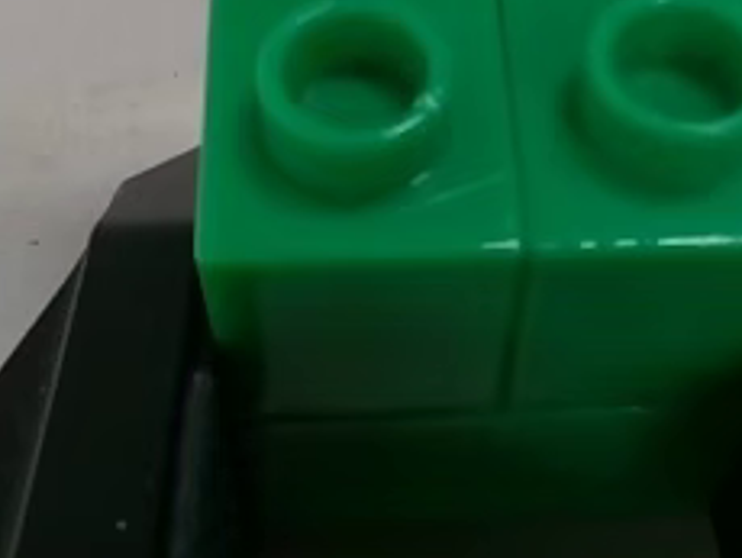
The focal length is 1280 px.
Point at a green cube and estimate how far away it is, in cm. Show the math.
Pixel: (359, 198)
Endpoints: (208, 99), (504, 99)
Size in the image = 504 − 208 = 296 px
Real size ≈ 1.6 cm
Distance from the camera = focal length × real size ÷ size in the image = 1280 × 1.6 ÷ 296 = 6.9 cm
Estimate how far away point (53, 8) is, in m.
0.120
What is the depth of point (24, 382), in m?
0.072
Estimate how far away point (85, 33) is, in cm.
11.8
